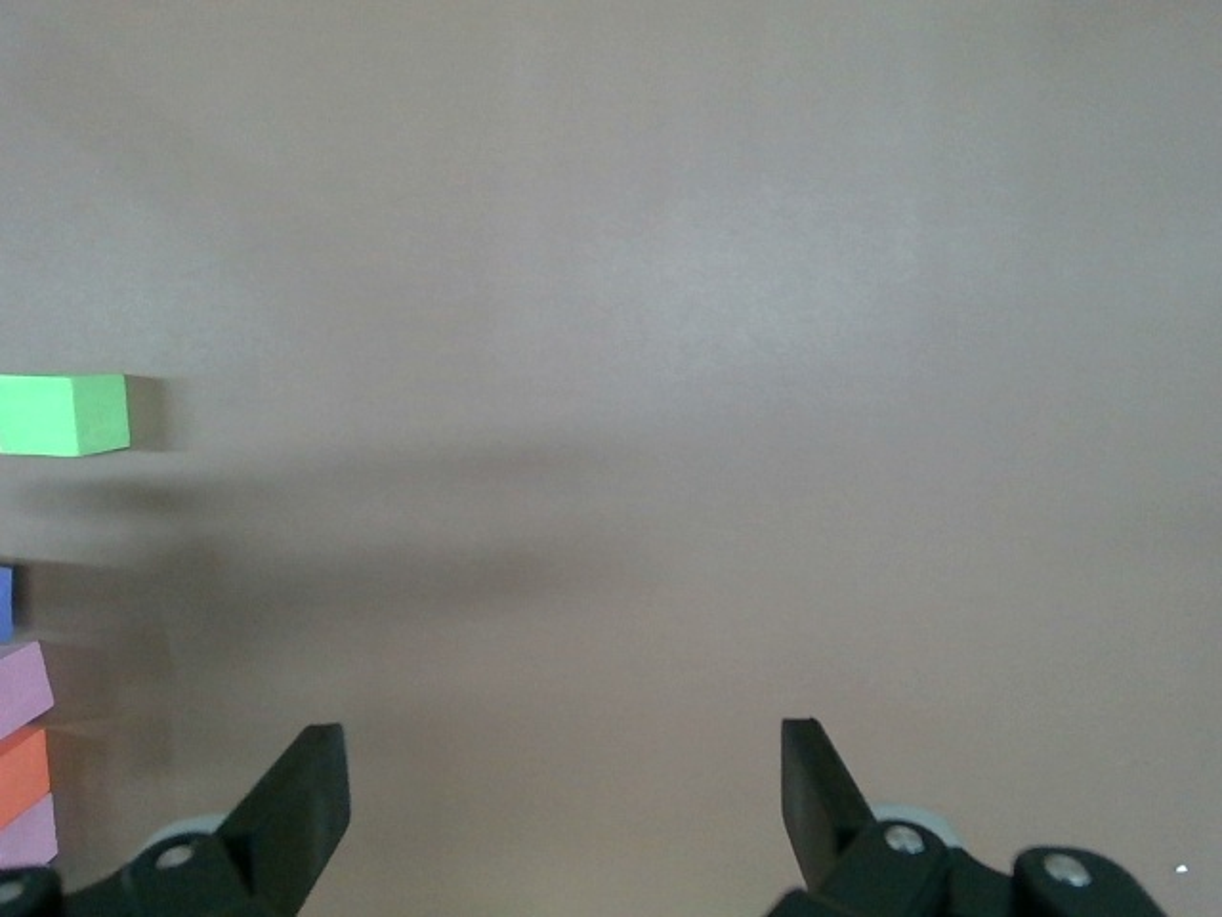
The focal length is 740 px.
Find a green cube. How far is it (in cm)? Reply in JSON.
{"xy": [52, 415], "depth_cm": 53.4}
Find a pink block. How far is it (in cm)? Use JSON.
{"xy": [14, 673], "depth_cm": 59.6}
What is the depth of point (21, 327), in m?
0.60
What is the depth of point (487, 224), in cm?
58.0
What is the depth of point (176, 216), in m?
0.58
